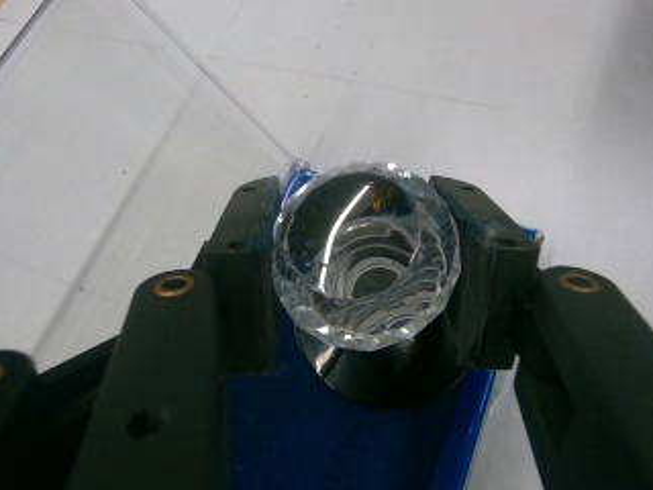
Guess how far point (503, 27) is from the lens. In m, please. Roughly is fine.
0.18
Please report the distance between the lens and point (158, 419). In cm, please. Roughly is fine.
5
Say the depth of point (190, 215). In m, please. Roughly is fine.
0.18
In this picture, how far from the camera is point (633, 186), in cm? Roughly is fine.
15
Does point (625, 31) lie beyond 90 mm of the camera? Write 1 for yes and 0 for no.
1
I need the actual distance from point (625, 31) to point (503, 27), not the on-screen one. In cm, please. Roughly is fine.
5
